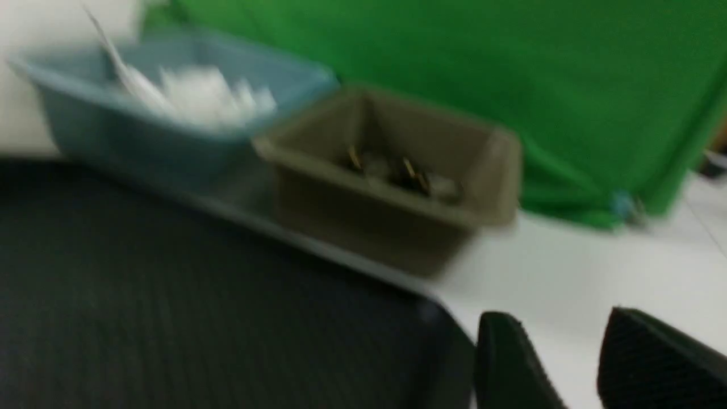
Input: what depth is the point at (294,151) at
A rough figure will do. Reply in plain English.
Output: Measured from the camera, the point at (294,151) is 47 cm away.
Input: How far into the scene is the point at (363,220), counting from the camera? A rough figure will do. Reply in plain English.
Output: The estimated depth of the point at (363,220) from the camera is 43 cm.
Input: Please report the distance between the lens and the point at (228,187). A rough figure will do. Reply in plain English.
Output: The estimated depth of the point at (228,187) from the camera is 52 cm.
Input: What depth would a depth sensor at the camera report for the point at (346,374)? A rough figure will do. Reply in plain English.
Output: The distance from the camera to the point at (346,374) is 34 cm.
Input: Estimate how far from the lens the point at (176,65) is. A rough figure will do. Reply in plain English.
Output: The point at (176,65) is at a depth of 63 cm.
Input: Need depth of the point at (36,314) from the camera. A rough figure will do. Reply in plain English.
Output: The photo places the point at (36,314) at a depth of 32 cm.
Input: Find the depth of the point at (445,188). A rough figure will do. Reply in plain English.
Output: The range from the camera to the point at (445,188) is 64 cm.
